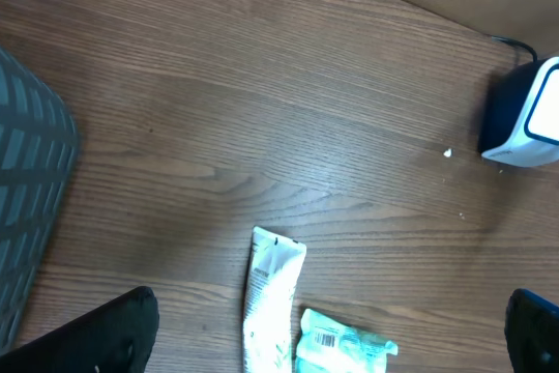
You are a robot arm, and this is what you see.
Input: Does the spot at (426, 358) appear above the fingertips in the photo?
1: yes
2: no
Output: 2
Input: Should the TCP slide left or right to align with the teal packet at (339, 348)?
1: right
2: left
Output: 1
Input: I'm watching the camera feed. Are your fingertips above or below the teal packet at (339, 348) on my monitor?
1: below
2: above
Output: 2
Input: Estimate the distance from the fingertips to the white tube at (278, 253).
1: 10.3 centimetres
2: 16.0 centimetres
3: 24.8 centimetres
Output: 3
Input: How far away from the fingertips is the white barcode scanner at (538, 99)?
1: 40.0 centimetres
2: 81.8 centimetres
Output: 1
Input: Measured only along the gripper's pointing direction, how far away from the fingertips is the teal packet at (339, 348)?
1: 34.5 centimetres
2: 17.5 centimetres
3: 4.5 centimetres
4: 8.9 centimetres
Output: 2
